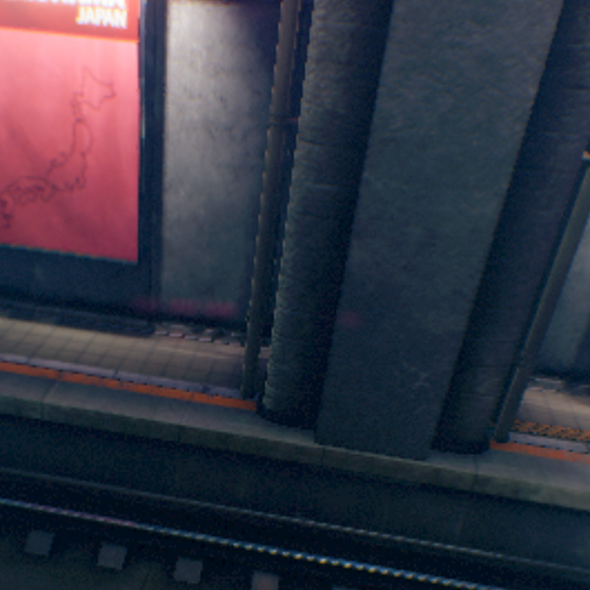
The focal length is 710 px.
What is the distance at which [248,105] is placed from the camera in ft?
35.4

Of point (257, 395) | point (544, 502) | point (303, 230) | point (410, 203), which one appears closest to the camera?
point (410, 203)

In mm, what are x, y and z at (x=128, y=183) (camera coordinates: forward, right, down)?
(10609, -2450, -1511)

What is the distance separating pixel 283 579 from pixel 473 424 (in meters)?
3.28

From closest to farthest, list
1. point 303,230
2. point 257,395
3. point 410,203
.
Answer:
point 410,203 < point 303,230 < point 257,395

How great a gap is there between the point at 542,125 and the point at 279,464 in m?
5.08

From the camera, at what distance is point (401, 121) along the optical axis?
801 centimetres

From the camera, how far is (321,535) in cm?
964

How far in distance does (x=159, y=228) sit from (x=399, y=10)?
17.1 ft

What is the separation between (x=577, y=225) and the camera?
903 cm

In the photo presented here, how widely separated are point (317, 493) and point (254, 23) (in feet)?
20.8

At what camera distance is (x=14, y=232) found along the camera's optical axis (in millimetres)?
11028

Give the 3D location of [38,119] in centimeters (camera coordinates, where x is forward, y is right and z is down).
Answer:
(1038, -363, -237)

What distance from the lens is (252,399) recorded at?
34.1ft

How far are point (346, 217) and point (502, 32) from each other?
2332 mm

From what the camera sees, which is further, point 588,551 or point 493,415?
point 493,415

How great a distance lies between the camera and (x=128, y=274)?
39.0 feet

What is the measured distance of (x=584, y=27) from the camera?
26.1ft

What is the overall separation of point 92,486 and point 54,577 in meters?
1.63

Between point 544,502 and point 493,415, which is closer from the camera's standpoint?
point 544,502

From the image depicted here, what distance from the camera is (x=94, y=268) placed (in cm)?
1187

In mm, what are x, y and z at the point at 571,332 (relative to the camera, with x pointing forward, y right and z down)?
(11594, 4172, 708)

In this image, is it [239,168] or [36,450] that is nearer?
[36,450]
